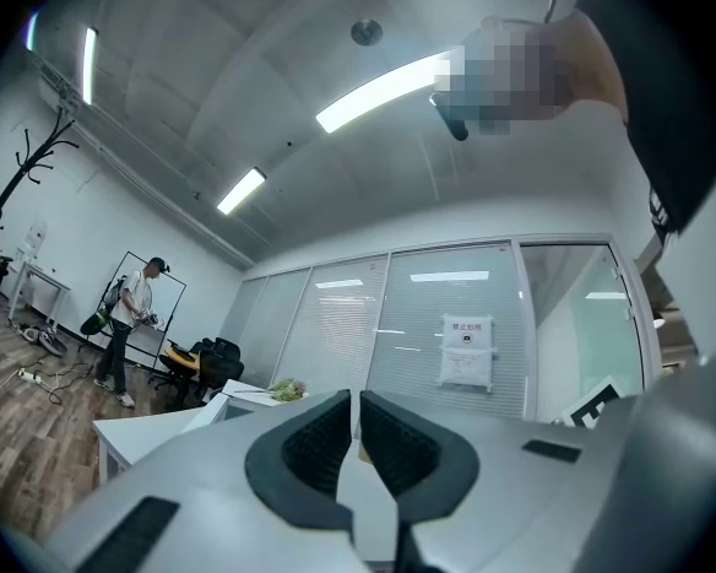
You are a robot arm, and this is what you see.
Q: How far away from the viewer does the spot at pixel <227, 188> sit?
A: Roughly 124.7 inches.
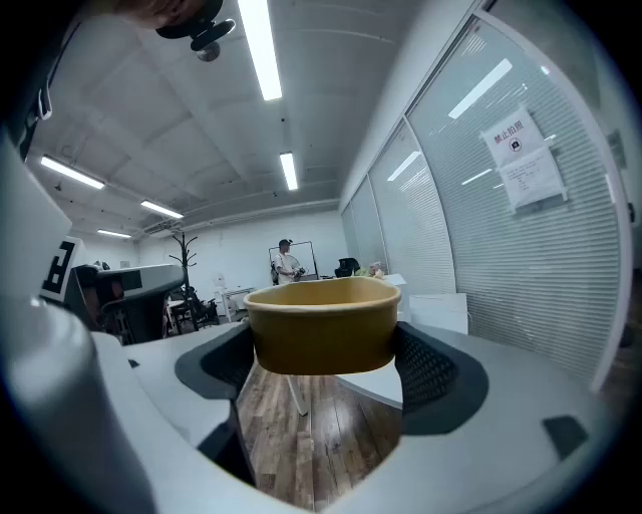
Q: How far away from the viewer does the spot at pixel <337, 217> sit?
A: Roughly 189.3 inches.
